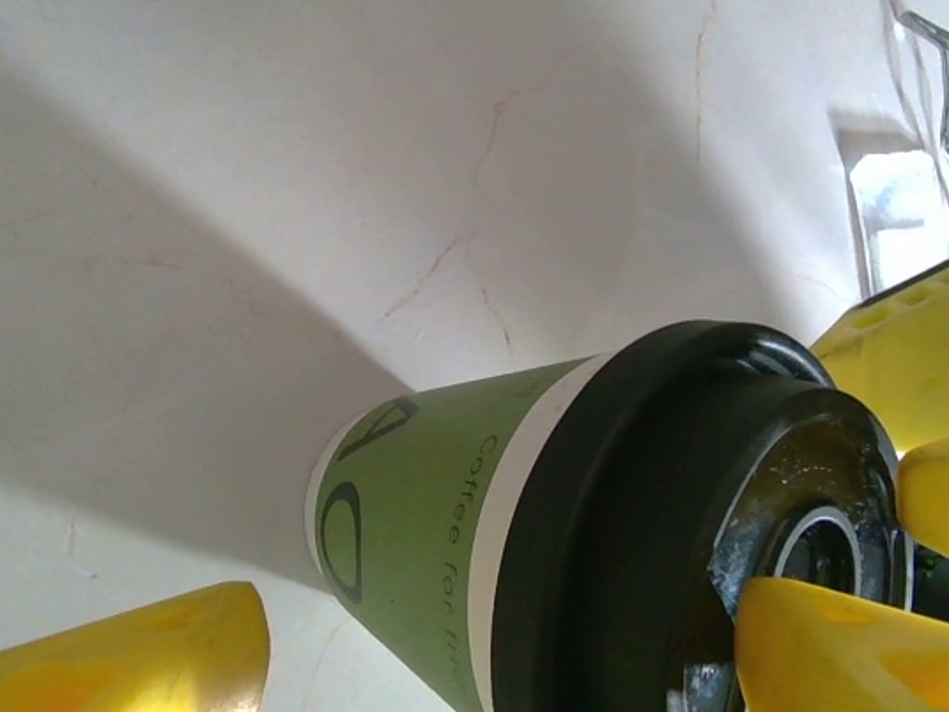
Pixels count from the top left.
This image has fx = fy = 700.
Input: L/R offset to the cup at 450,537 from the tips in metres?
Output: left by 0.008 m
